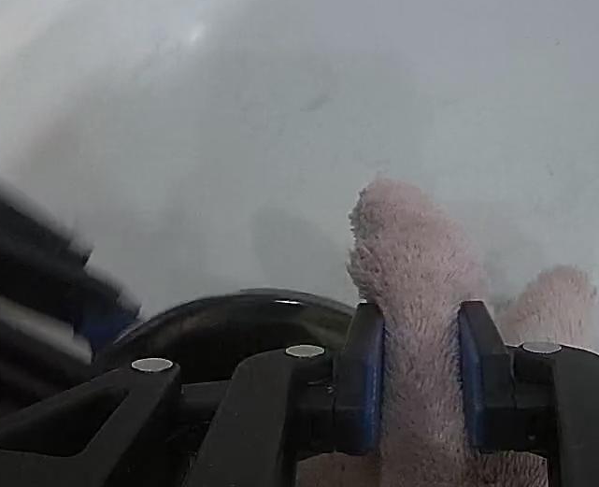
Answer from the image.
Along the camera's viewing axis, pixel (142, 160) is 33.0 cm out.
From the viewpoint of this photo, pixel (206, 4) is 37.6 cm away.
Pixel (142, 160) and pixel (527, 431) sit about 26.9 cm from each other.
